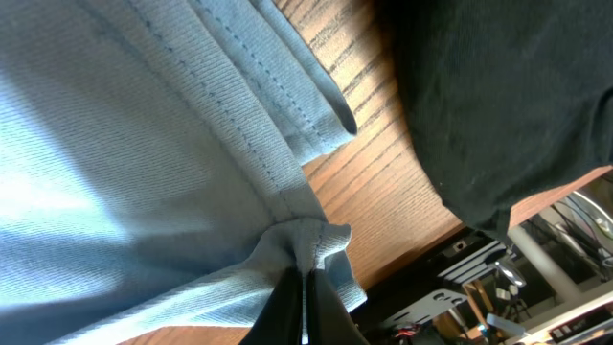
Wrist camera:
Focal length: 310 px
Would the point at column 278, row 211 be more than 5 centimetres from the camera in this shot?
Yep
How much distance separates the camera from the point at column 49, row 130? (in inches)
Roughly 3.4 inches from the viewpoint.
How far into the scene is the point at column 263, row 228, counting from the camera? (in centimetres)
About 12.1 centimetres from the camera.
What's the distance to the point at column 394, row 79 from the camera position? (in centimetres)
Roughly 11.8 centimetres.
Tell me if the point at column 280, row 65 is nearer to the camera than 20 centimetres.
Yep
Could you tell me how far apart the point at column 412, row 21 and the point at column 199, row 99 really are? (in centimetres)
approx 6.7 centimetres
